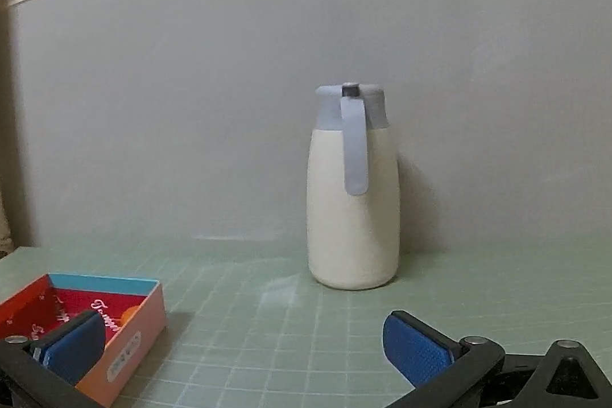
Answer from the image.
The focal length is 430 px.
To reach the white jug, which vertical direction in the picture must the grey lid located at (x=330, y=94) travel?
down
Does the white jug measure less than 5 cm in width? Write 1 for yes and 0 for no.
0
